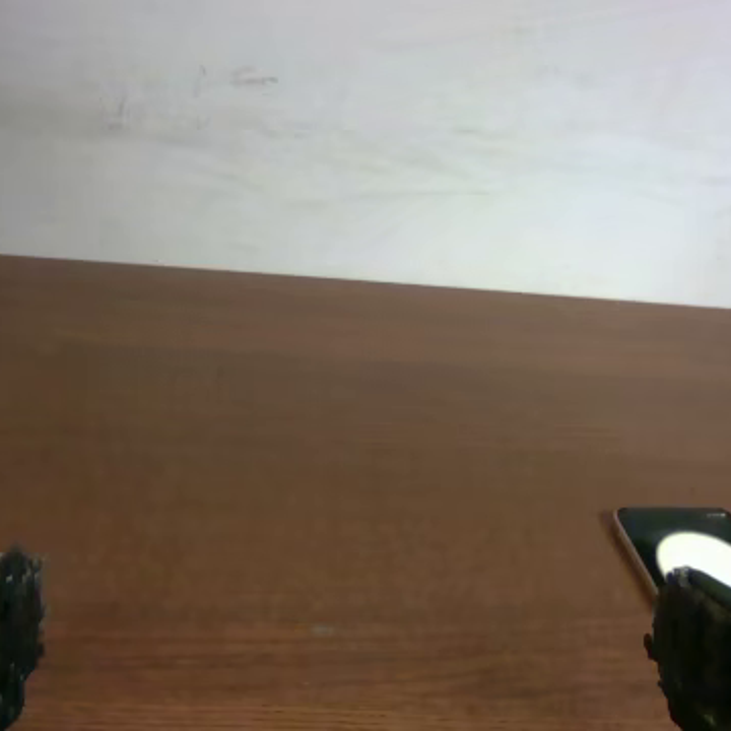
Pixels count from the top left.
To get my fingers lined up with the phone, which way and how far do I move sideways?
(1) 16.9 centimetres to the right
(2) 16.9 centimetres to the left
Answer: (1)
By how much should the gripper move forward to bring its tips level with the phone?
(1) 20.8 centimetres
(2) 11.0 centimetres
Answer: (1)
